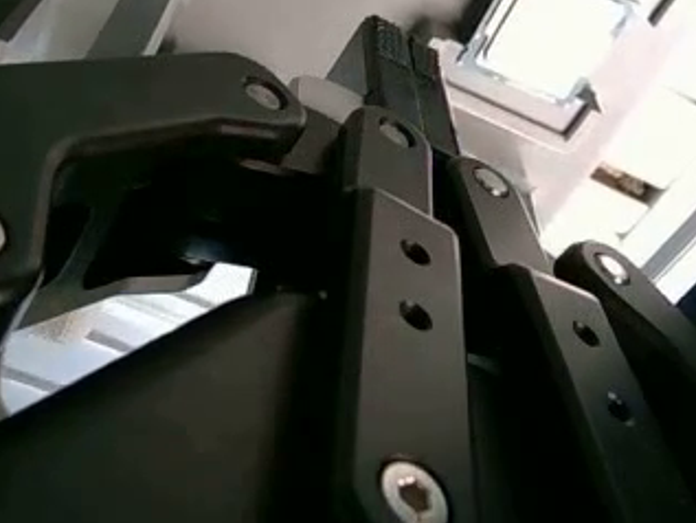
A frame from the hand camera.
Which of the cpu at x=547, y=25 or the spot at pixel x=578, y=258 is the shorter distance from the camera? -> the spot at pixel x=578, y=258
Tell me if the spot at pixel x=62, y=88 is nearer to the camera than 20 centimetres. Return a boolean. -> true
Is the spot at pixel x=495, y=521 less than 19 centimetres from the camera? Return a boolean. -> true
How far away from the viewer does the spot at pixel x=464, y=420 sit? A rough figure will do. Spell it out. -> eight centimetres
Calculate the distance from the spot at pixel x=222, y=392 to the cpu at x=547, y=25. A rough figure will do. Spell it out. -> nineteen centimetres
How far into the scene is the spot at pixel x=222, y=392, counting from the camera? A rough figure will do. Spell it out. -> eight centimetres
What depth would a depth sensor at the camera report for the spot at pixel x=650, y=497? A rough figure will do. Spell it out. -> eight centimetres
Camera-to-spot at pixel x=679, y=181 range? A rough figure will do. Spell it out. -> thirty centimetres
